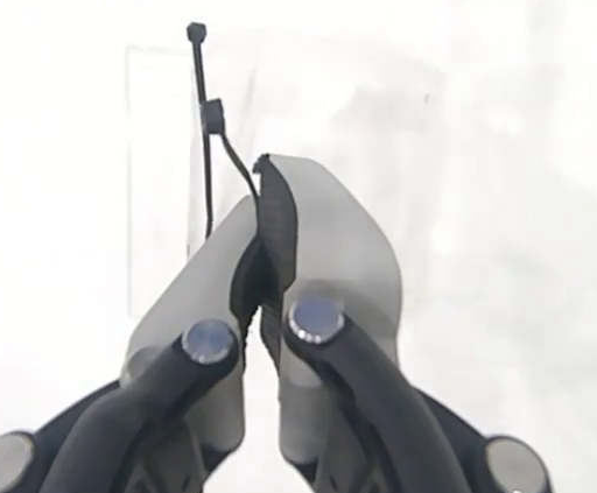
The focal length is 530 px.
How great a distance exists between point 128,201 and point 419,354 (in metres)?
0.130

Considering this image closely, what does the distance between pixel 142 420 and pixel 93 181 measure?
0.528 ft

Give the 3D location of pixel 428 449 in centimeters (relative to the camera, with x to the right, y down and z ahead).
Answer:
(1.7, 2.6, 7.1)

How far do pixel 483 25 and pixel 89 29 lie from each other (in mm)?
141

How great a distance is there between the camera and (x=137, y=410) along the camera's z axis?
7.6cm

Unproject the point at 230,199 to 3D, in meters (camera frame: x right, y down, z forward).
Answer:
(-0.026, -0.019, 0.199)

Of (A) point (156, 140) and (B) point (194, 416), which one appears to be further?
(A) point (156, 140)

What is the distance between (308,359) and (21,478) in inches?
1.65

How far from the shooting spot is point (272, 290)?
0.364 ft

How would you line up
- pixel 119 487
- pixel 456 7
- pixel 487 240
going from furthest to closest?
pixel 487 240, pixel 456 7, pixel 119 487

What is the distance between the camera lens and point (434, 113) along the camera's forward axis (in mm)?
167

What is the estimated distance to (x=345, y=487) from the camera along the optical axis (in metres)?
0.086

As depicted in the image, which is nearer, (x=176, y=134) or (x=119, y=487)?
(x=119, y=487)

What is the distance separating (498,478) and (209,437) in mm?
45

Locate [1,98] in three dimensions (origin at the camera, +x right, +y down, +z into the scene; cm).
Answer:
(-12.4, -6.3, 21.0)

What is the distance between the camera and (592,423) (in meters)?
0.191

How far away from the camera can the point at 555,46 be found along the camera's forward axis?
0.492ft

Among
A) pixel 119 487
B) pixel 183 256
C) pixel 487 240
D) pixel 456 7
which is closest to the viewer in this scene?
pixel 119 487

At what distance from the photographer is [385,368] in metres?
0.082

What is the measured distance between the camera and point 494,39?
15.4 centimetres

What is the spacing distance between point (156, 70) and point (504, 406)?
7.05 inches

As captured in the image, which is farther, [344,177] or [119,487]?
[344,177]

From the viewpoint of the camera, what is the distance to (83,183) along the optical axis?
216 mm
